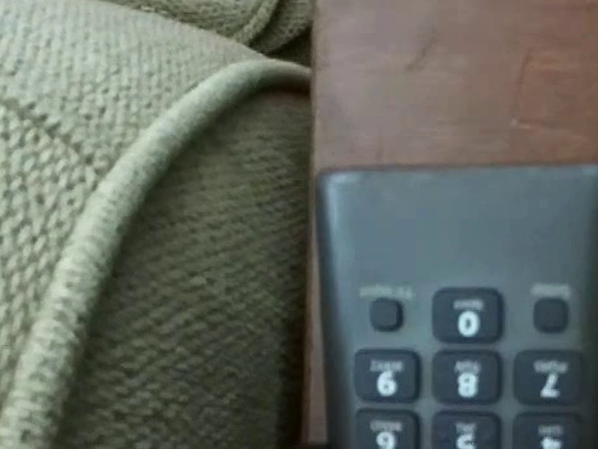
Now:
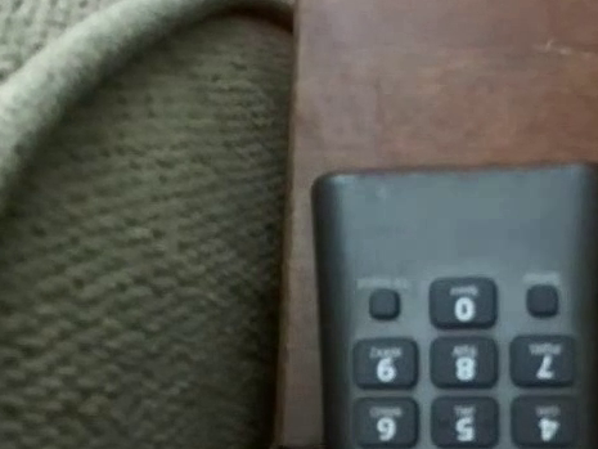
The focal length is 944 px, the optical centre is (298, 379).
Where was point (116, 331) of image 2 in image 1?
[184, 356]
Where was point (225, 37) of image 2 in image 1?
[254, 116]
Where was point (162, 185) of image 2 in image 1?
[213, 243]
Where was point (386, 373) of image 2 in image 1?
[387, 387]
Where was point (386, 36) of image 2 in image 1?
[385, 116]
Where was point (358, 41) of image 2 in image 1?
[363, 121]
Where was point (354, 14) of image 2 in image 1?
[359, 99]
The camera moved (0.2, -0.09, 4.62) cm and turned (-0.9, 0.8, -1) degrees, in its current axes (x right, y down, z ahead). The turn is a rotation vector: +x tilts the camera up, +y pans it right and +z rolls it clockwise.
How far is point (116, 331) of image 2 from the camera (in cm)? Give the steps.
Match in image 1: (184, 356)
Lens distortion: small
Corrected for the turn = (184, 356) rotated by (0.9, -0.8, 1) degrees = (171, 339)
Shift in x = 171 − 116 = 55 px
Pixels from centre = 171 − 298 = -127 px
Depth = (focal length × move right − pixels from centre × move ahead) ÷ shift = (944 × 0.2 − (-127) × 4.62) ÷ 55 = (188.8 − (-586.74)) ÷ 55 = 775.54 ÷ 55 = 14.1 cm
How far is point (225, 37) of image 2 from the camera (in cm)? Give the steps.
Match in image 1: (254, 116)
Lens distortion: small
Corrected for the turn = (254, 116) rotated by (0.9, -0.8, 1) degrees = (245, 99)
Shift in y = 99 − 37 = 62 px
Pixels from centre = 99 − 379 = -280 px
Depth = (focal length × move down − pixels from centre × move ahead) ÷ shift = (944 × (-0.09) − (-280) × 4.62) ÷ 62 = (-84.96 − (-1293.6)) ÷ 62 = 1208.64 ÷ 62 = 19.5 cm
